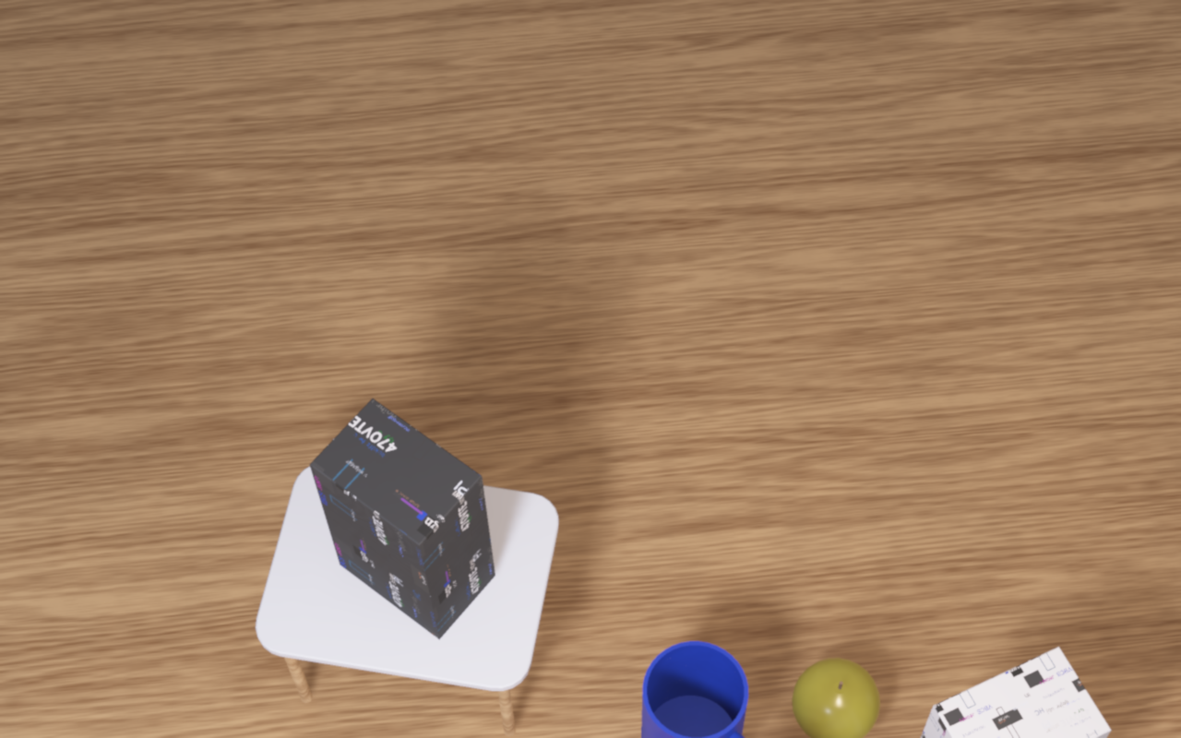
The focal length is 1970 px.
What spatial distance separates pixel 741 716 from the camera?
137.7cm

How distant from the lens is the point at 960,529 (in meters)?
1.563

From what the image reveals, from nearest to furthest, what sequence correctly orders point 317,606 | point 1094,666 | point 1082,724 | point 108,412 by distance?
1. point 1082,724
2. point 317,606
3. point 1094,666
4. point 108,412

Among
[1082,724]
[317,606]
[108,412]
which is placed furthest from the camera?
[108,412]

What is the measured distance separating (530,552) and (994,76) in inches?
26.81

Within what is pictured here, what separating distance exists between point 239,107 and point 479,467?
43.0cm

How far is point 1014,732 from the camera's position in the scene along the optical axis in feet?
4.278

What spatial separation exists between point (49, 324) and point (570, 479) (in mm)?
467

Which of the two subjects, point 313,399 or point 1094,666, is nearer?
point 1094,666

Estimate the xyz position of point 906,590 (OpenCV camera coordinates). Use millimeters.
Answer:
(247, 173, 1538)

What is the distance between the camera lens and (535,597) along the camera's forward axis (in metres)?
1.397

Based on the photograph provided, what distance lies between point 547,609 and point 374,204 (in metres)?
0.413

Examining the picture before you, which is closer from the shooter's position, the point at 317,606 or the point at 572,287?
the point at 317,606

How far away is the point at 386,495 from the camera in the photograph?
49.56 inches

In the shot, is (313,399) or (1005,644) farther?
(313,399)

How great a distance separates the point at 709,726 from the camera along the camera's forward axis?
1481mm

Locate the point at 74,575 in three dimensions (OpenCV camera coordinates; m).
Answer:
(-0.407, 0.163, 1.553)

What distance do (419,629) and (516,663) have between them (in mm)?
73

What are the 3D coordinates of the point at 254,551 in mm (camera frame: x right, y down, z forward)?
(-267, 145, 1561)

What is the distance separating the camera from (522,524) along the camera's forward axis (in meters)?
1.425

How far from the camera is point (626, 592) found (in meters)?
1.540

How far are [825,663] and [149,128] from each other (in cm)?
78.2

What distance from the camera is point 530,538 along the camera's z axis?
4.657ft
